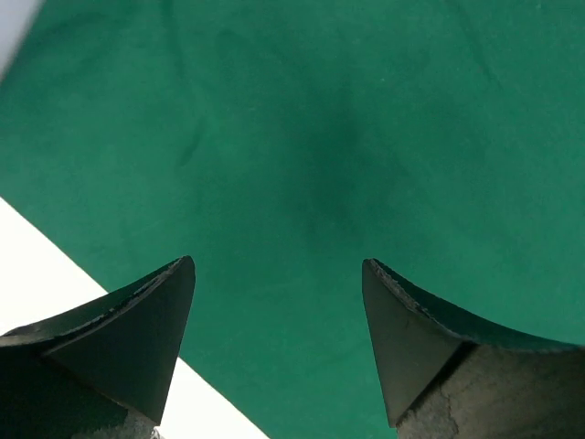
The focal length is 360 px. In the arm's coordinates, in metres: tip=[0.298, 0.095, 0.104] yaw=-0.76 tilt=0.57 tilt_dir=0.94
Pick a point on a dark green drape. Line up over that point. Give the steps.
Dark green drape: pixel (281, 142)
Where the gripper would land: (296, 206)
Gap right in the picture ≈ -0.010 m
Gap up in the picture ≈ 0.041 m
Picture right, in the arm's axes = (cos(yaw), sin(yaw)) = (cos(-0.76), sin(-0.76)) = (0.725, -0.689)
Picture up, in the arm's axes = (-sin(yaw), cos(yaw)) = (0.689, 0.725)
Move = gap right * picture right + gap up * picture up = -0.010 * (0.725, -0.689) + 0.041 * (0.689, 0.725) = (0.021, 0.037) m
Goal = tip + move = (0.298, 0.095) + (0.021, 0.037) = (0.319, 0.132) m
Distance to move = sqrt(0.021^2 + 0.037^2) = 0.043 m
Lined up to begin with (within 0.02 m)? 0.043 >= 0.02, so no
